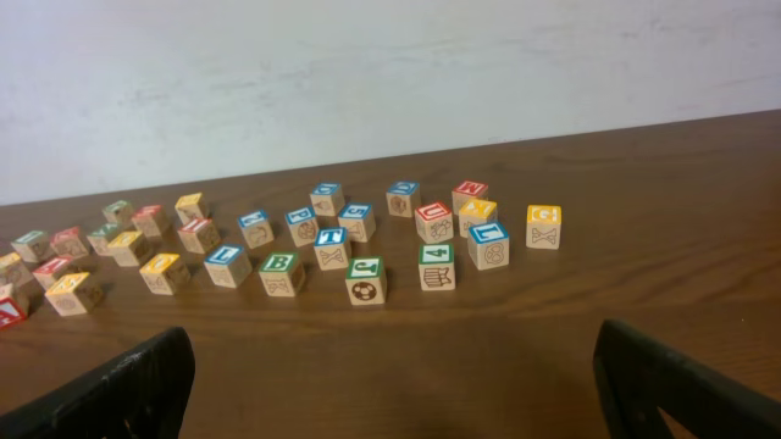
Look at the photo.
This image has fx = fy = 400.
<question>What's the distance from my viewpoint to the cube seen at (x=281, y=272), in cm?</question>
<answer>Estimated at 35.8 cm.</answer>
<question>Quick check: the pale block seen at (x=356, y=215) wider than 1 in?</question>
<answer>yes</answer>
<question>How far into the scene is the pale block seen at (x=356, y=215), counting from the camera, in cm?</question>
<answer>42.1 cm from the camera.</answer>
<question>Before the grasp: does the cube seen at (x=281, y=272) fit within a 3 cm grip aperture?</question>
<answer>no</answer>
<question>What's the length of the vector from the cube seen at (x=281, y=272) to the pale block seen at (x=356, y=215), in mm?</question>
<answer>approx 104 mm</answer>
